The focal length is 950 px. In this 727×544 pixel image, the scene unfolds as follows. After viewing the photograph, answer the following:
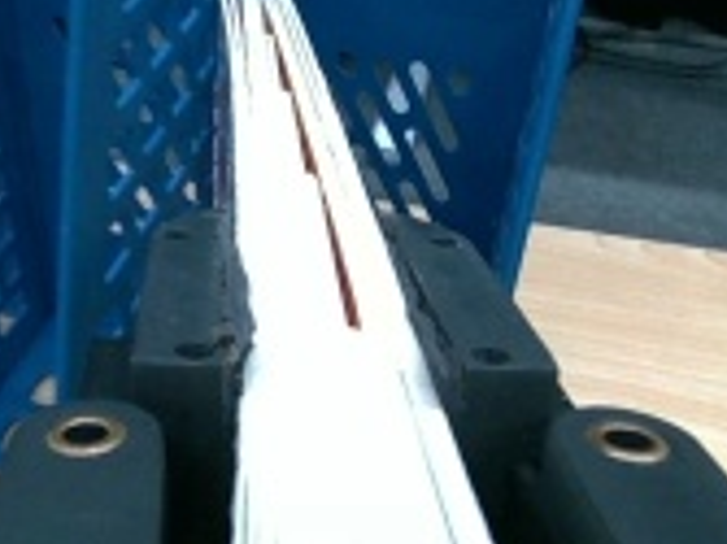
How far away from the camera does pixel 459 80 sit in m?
0.278

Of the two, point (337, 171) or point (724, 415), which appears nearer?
point (337, 171)

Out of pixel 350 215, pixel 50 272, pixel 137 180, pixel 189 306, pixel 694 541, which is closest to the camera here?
pixel 694 541

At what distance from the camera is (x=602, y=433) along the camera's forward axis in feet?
0.256

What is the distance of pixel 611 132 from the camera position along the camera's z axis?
5.690 feet

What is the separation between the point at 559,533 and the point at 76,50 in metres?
0.129

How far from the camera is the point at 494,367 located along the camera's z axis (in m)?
0.080

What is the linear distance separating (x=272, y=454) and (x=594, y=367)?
1.068 feet

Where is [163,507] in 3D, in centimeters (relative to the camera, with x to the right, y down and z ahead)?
(-1.4, 1.7, 6.6)

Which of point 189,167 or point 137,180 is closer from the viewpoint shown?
point 137,180

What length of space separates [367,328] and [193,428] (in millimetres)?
20

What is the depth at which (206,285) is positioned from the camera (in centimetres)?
9.0

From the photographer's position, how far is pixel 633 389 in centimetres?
37.7

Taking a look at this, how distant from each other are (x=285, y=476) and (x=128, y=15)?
13.8 cm

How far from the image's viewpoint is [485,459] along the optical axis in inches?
3.25

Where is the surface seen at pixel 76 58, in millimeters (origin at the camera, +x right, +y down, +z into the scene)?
(-52, -39, 167)

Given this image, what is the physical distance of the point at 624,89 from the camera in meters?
1.853

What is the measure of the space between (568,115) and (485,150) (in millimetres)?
1531

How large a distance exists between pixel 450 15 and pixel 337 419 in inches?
8.18

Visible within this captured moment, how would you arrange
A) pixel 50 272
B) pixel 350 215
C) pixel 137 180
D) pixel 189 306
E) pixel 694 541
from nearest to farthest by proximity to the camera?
pixel 694 541 → pixel 189 306 → pixel 350 215 → pixel 137 180 → pixel 50 272

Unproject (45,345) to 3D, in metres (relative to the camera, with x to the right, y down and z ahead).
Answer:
(-0.125, 0.029, 0.358)

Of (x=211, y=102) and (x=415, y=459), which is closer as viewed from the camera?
(x=415, y=459)

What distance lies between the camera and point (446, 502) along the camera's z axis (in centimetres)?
7.0
